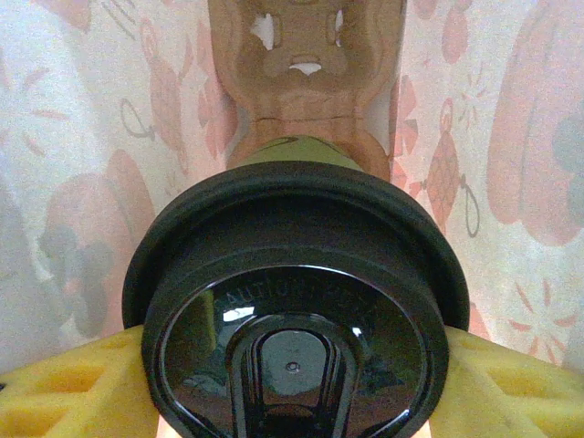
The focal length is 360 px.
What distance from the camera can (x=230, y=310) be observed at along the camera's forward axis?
0.072 meters

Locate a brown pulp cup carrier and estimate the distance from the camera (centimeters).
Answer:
(306, 65), 19.7 centimeters

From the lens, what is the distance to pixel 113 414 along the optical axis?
0.223ft

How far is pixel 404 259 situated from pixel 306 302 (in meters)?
0.023

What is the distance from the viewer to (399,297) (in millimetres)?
69

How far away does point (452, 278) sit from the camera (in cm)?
8.5

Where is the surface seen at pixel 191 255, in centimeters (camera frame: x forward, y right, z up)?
(7.4, -2.0, -0.8)

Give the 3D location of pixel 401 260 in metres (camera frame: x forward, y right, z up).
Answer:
(0.074, 0.023, -0.009)

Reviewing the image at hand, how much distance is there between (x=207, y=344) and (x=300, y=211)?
34mm

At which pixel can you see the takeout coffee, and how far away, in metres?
(296,274), 0.069 metres

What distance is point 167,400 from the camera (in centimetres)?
8.1

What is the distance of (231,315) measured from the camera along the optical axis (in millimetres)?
72

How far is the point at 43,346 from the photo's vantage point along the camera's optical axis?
83 mm

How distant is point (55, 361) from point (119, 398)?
0.016 metres

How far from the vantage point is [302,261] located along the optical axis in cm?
6.7

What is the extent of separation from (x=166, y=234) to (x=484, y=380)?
0.071 metres
